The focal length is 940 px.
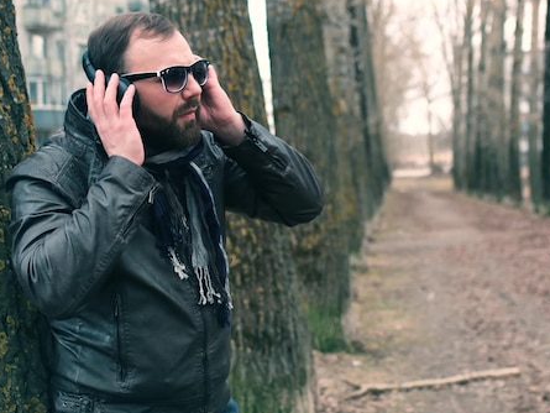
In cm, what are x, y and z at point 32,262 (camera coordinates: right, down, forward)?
(-63, 15, 245)

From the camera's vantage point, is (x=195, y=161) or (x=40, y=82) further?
(x=40, y=82)

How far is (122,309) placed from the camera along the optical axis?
2613 millimetres

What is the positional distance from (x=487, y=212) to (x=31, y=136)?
32.8 m

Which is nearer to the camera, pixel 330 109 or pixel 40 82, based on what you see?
pixel 330 109

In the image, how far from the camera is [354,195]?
43.2 ft

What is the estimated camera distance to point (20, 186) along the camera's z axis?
2.64m

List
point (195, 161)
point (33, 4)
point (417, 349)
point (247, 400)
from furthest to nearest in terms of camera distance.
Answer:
point (33, 4), point (417, 349), point (247, 400), point (195, 161)

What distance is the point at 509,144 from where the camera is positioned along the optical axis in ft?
112

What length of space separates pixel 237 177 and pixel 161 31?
0.72 m

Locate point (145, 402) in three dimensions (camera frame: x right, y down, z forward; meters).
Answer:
(-0.37, 0.56, 2.67)

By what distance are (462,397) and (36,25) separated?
21.7m

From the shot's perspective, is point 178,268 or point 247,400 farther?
point 247,400

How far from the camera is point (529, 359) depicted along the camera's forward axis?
9171 mm

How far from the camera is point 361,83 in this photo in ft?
71.2

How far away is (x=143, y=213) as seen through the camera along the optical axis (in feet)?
8.56

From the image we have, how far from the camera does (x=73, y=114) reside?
109 inches

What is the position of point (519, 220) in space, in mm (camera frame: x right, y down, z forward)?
(7451, 433, 28551)

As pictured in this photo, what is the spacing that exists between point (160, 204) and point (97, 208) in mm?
274

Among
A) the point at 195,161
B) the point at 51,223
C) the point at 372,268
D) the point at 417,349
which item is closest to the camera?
the point at 51,223

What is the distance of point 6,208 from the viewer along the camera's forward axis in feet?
9.47

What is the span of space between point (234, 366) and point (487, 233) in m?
20.5

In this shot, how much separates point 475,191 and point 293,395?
42.3 metres
